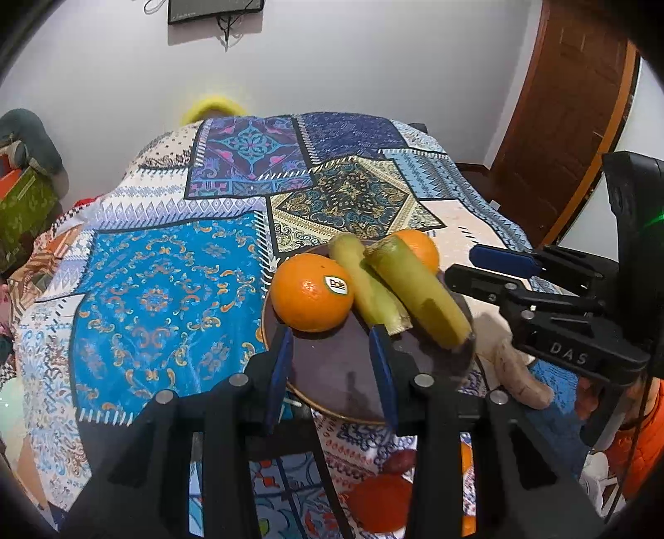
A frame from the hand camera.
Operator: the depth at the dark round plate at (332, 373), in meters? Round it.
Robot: 0.19 m
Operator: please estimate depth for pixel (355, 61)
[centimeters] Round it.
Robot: 95 cm
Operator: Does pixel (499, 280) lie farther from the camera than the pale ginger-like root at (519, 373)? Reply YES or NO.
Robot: NO
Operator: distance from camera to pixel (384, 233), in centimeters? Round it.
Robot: 32 cm
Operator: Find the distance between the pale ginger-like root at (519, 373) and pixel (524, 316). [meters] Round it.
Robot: 0.16 m
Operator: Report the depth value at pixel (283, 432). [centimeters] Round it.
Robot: 16 cm
